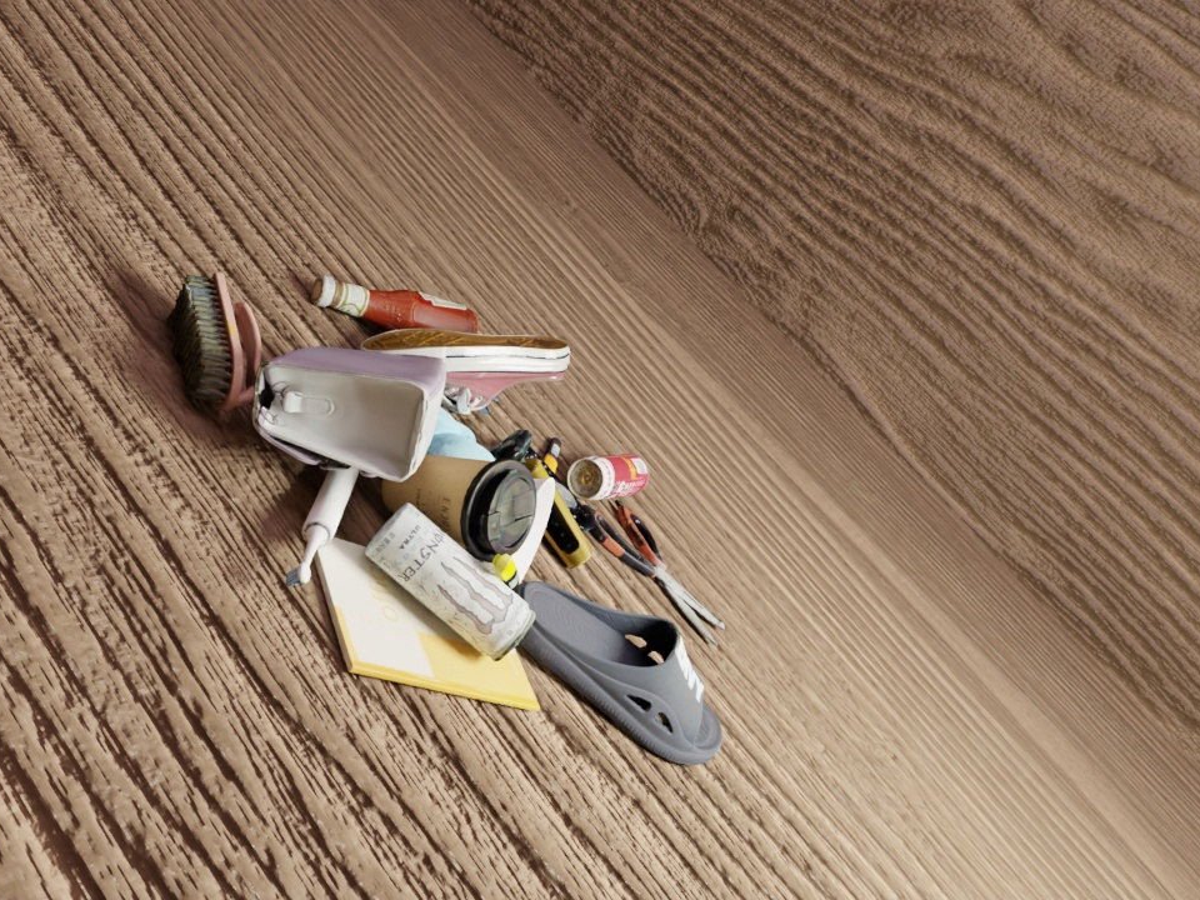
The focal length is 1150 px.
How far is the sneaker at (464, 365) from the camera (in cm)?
127.5
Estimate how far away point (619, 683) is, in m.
1.039
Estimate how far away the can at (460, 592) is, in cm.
96.8
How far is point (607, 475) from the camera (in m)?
1.389
